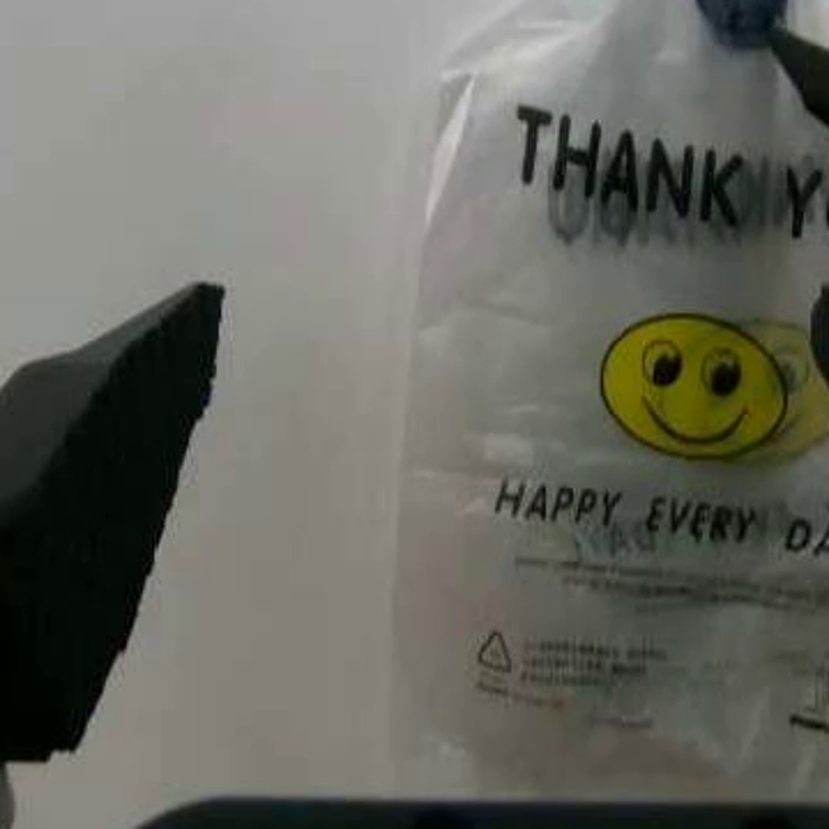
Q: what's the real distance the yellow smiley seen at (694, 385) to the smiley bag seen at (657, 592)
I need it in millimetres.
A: 88mm
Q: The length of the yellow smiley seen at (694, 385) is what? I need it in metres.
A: 0.106m
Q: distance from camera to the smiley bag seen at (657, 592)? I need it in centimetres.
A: 41.2cm
